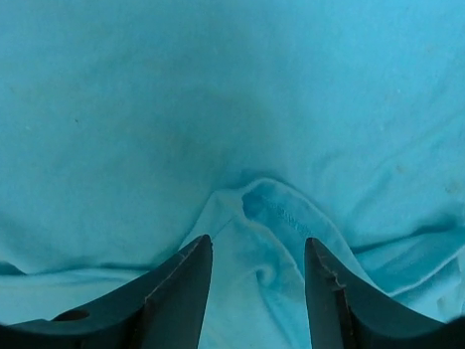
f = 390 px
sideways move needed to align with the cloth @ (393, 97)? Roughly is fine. Right 7 cm
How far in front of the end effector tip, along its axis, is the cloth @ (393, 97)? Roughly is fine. 8 cm
